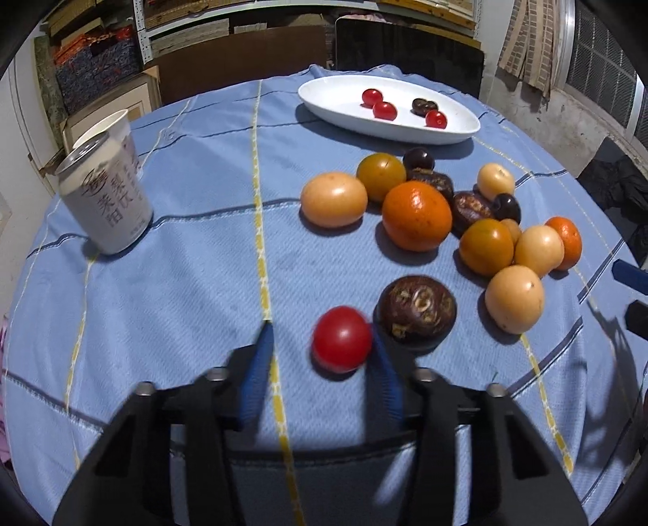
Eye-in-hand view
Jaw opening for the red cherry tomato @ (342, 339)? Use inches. About 1.1 in.
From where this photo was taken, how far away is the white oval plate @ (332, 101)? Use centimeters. About 31.0 cm.
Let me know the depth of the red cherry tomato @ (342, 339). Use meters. About 0.102 m.
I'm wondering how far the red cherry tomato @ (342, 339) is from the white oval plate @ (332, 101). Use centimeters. About 34.5 cm.
